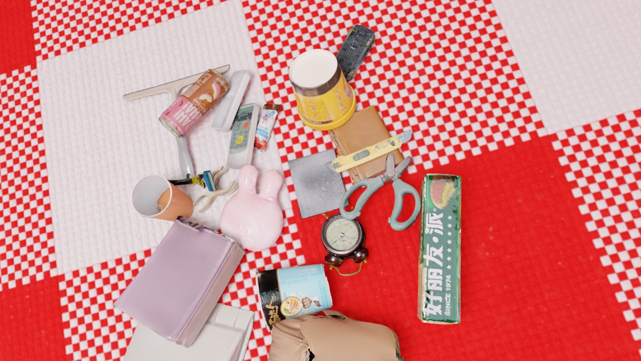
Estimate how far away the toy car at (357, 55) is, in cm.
93.5
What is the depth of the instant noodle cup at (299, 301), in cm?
80.9
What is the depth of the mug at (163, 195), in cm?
87.0
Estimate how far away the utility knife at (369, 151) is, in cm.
86.3
